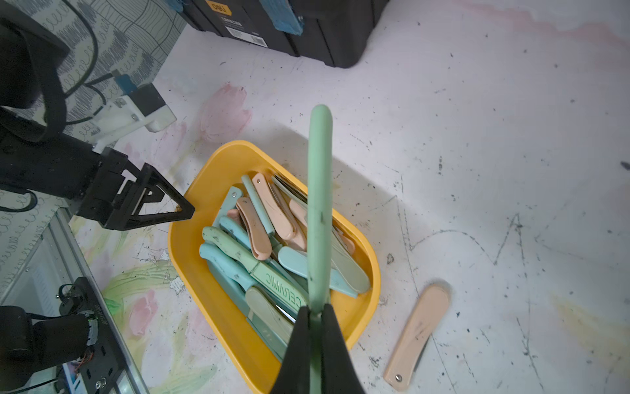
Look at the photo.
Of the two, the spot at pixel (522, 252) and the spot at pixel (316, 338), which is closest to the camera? spot at pixel (316, 338)
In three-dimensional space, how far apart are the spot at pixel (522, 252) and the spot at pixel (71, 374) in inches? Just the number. 24.8
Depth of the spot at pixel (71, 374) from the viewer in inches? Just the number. 13.8
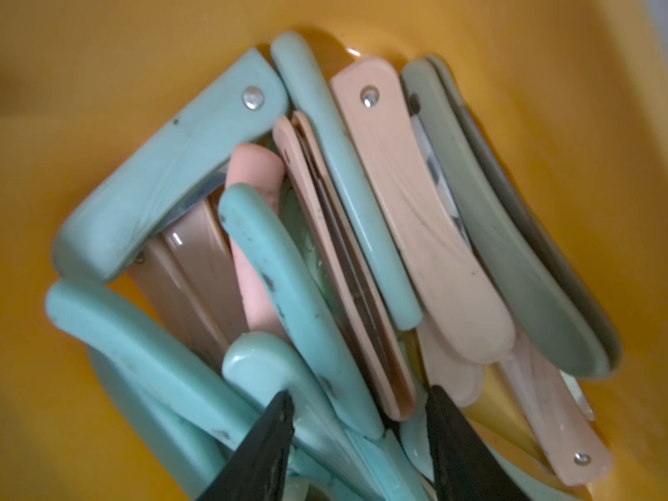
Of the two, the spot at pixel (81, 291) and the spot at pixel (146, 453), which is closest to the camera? spot at pixel (81, 291)
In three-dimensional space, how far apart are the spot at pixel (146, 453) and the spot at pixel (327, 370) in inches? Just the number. 2.8
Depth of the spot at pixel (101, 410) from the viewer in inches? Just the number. 3.9
